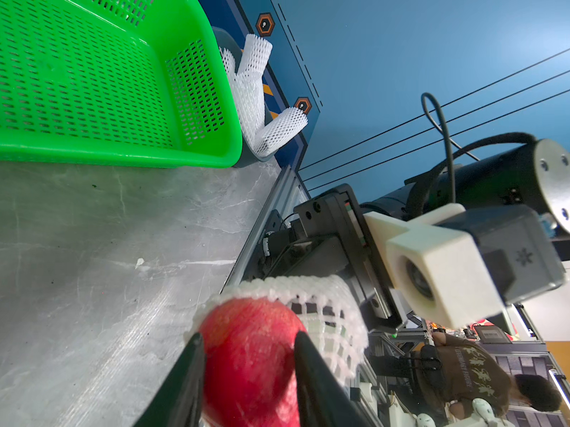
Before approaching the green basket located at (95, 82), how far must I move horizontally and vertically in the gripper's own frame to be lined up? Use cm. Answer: 19 cm left and 9 cm up.
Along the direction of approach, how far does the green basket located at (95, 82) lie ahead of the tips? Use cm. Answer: 26 cm.
